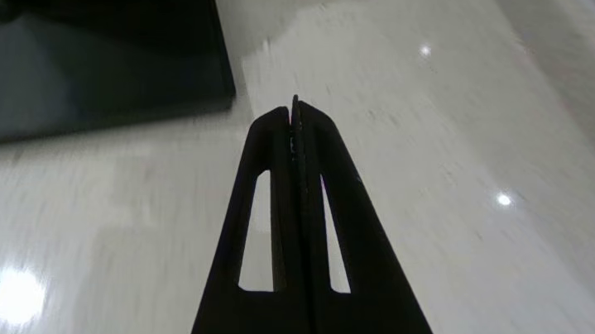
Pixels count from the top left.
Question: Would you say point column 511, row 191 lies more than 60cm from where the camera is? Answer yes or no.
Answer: No.

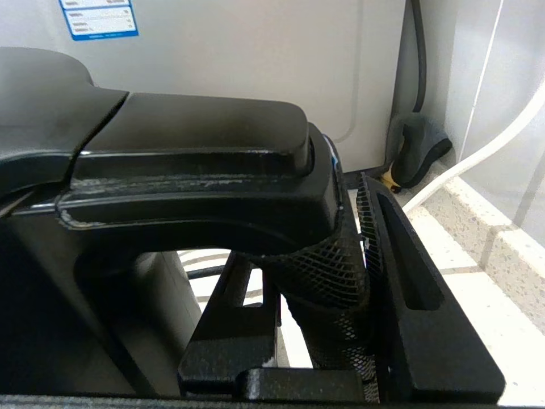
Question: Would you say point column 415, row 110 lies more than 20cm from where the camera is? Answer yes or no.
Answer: Yes.

